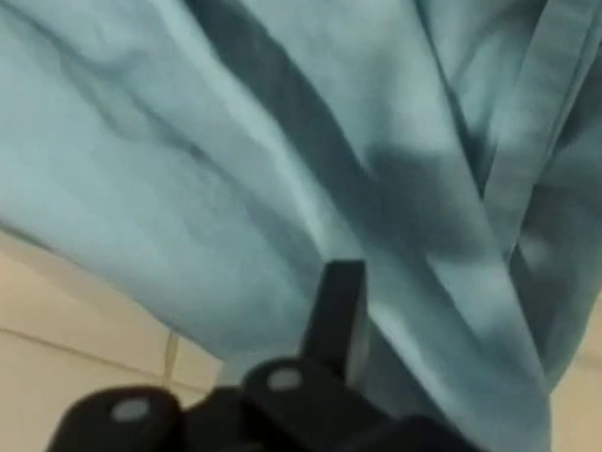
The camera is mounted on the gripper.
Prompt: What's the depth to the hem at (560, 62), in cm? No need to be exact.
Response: 22 centimetres

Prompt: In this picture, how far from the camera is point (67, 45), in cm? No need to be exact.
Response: 24 centimetres

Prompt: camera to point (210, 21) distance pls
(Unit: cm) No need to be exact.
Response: 24 centimetres

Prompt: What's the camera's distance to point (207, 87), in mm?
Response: 236 millimetres

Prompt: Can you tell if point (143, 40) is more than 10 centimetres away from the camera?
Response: Yes

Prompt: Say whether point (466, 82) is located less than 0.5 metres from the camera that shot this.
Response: Yes

